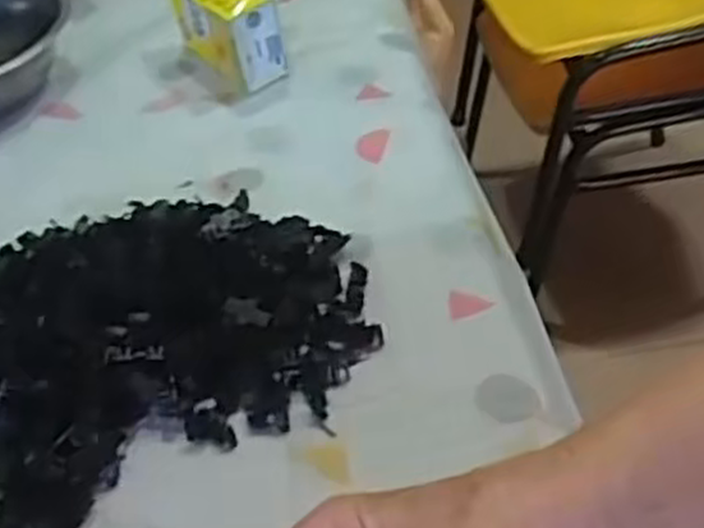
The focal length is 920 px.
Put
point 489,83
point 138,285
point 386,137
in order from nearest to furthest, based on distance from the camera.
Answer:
1. point 138,285
2. point 386,137
3. point 489,83

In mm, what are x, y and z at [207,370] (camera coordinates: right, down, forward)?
(-74, 54, 472)

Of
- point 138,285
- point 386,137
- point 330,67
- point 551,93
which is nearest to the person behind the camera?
point 138,285

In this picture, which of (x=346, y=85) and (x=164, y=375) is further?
(x=346, y=85)

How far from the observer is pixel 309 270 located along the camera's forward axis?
1.696 feet

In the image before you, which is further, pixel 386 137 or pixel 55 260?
pixel 386 137

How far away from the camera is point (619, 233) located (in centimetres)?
119.3

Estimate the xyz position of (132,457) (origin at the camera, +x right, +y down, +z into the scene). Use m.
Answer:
(-0.108, 0.095, 0.453)

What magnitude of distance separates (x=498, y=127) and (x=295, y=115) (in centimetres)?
86.9

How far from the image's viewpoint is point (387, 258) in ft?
1.749

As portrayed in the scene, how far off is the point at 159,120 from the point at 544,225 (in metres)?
0.633

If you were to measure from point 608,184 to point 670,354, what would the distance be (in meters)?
0.247

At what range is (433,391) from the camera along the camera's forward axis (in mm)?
463

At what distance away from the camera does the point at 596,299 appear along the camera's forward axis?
1.251m

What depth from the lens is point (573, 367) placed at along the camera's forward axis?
121.2 centimetres

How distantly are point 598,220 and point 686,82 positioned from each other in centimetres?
19.6

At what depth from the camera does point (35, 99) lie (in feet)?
2.235

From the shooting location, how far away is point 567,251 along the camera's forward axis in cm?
119.0

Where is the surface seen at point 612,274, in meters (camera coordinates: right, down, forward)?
(0.346, 0.013, 1.230)

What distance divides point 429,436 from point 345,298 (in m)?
0.107

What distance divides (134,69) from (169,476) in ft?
1.231

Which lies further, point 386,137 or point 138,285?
point 386,137

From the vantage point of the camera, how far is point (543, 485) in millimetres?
290
